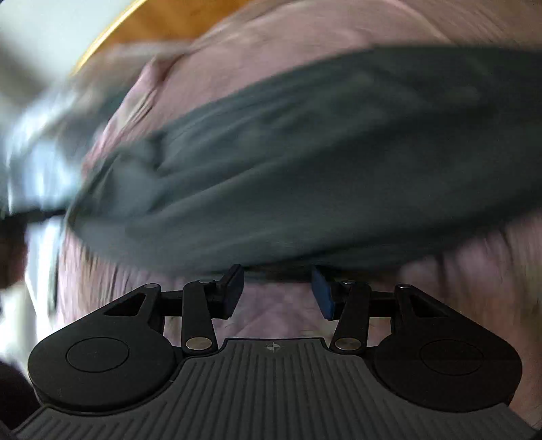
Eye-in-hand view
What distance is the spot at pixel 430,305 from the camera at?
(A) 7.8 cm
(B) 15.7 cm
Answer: A
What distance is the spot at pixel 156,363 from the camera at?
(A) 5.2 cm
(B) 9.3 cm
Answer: A
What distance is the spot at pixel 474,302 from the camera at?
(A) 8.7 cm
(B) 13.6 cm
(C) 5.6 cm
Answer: B
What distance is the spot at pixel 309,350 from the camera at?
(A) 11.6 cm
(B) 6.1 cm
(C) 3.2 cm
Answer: B
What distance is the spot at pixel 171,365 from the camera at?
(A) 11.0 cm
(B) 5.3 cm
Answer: B
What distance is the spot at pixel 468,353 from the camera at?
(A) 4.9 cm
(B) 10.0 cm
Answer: A
